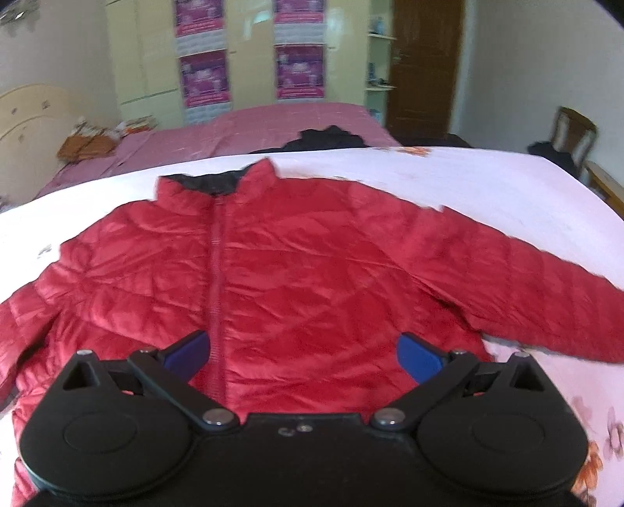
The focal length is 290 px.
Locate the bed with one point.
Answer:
(488, 183)

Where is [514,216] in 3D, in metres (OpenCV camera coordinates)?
(0.319, -0.076, 0.362)

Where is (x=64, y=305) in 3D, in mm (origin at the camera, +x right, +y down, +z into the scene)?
(-259, 42, 227)

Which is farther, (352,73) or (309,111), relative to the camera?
(352,73)

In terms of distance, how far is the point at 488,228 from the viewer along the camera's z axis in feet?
1.052

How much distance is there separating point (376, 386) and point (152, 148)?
5.278ft

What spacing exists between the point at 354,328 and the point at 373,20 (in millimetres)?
2664

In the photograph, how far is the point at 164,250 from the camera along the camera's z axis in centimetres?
28.8

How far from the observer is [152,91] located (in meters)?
1.679

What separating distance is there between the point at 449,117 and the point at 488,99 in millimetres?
550

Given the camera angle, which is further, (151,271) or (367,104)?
(367,104)

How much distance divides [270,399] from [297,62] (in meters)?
2.202

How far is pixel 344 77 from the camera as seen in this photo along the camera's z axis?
72.71 inches

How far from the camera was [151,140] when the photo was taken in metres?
1.432

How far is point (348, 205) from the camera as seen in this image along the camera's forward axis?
347 millimetres

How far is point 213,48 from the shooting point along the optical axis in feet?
5.124

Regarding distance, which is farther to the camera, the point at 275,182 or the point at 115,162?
the point at 115,162

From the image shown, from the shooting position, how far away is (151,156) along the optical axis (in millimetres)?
1243
